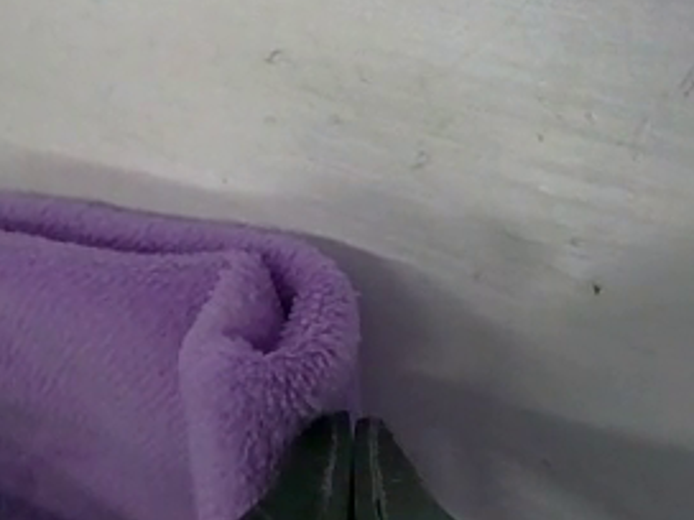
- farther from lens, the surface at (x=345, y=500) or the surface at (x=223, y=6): surface at (x=223, y=6)
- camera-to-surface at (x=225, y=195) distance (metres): 0.179
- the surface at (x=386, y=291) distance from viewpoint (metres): 0.165
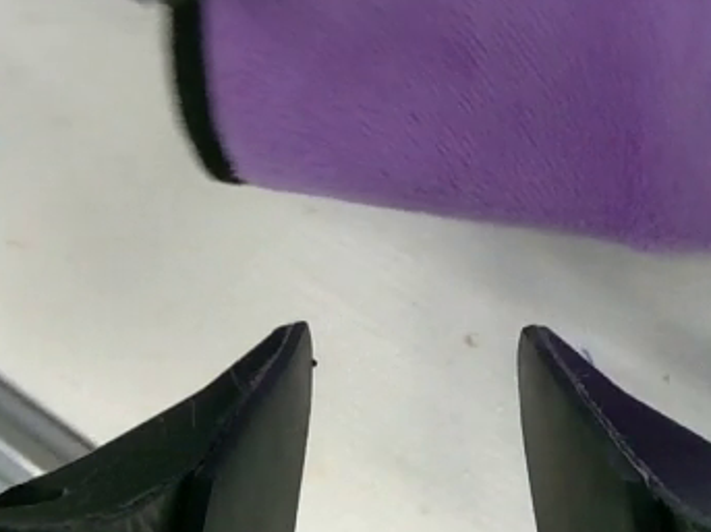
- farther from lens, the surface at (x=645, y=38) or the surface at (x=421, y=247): surface at (x=421, y=247)
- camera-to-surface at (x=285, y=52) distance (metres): 0.195
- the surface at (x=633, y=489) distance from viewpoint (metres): 0.075
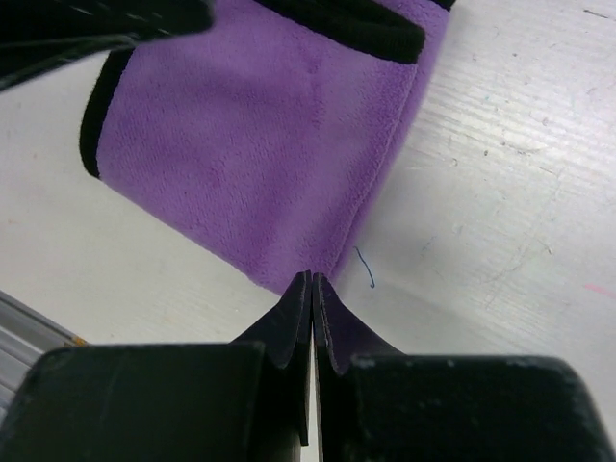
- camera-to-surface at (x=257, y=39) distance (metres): 0.174
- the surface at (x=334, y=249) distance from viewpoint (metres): 0.177
